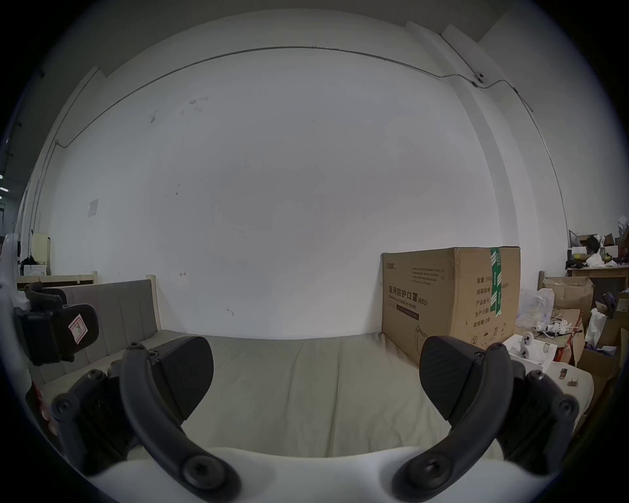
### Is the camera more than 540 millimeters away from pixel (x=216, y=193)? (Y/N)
Y.

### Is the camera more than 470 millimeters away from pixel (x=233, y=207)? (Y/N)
Y.

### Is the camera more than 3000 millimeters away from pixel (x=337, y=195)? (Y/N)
N.

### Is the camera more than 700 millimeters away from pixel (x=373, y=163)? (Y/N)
Y.

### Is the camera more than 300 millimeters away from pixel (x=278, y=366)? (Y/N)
Y.

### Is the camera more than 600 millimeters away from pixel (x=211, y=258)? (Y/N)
Y.

